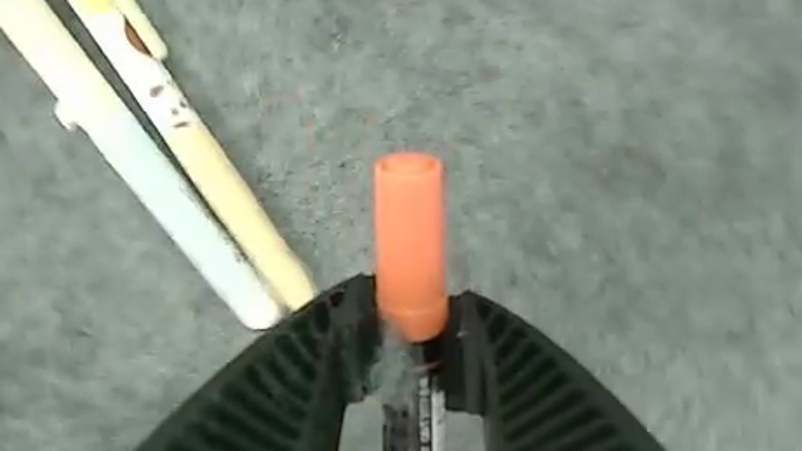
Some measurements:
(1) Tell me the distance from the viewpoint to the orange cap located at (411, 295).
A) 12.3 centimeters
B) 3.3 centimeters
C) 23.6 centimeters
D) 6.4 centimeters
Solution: A
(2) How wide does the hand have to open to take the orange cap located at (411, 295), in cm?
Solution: 1.1 centimeters
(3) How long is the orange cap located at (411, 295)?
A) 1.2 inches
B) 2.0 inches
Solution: A
